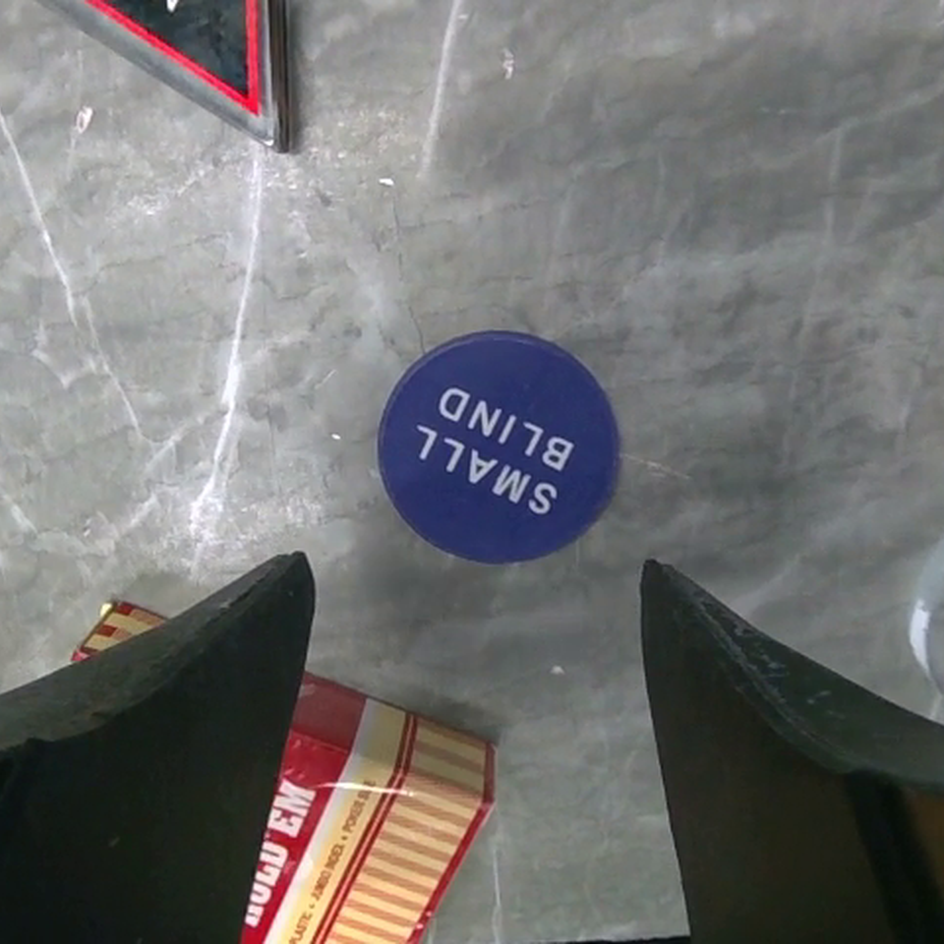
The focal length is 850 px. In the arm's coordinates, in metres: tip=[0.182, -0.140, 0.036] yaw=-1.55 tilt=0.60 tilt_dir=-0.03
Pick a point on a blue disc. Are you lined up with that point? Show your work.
Blue disc: at (500, 431)
Going straight down, the gripper lands at: (473, 525)
Offset right in the picture ~ 0.005 m
Offset up in the picture ~ 0.020 m
Picture right, in the arm's axes = (cos(yaw), sin(yaw)) = (cos(-1.55), sin(-1.55)) = (0.021, -1.000)
Picture up, in the arm's axes = (-sin(yaw), cos(yaw)) = (1.000, 0.021)
Move = offset right * picture right + offset up * picture up = 0.005 * (0.021, -1.000) + 0.020 * (1.000, 0.021) = (0.020, -0.005) m
Target = tip + move = (0.182, -0.140) + (0.020, -0.005) = (0.202, -0.145) m
Length of the move = sqrt(0.020**2 + (-0.005)**2) = 0.021 m
Lined up (within 0.02 m)? 0.021 >= 0.02, so no
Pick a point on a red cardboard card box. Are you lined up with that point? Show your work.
Red cardboard card box: at (384, 781)
Going straight down, the gripper lands at: (473, 525)
Offset right in the picture ~ -0.018 m
Offset up in the picture ~ -0.051 m
Picture right, in the arm's axes = (cos(yaw), sin(yaw)) = (cos(-1.55), sin(-1.55)) = (0.021, -1.000)
Picture up, in the arm's axes = (-sin(yaw), cos(yaw)) = (1.000, 0.021)
Move = offset right * picture right + offset up * picture up = -0.018 * (0.021, -1.000) + (-0.051) * (1.000, 0.021) = (-0.051, 0.017) m
Target = tip + move = (0.182, -0.140) + (-0.051, 0.017) = (0.131, -0.123) m
Length of the move = sqrt((-0.051)**2 + 0.017**2) = 0.054 m
Lined up (within 0.02 m)? 0.054 >= 0.02, so no
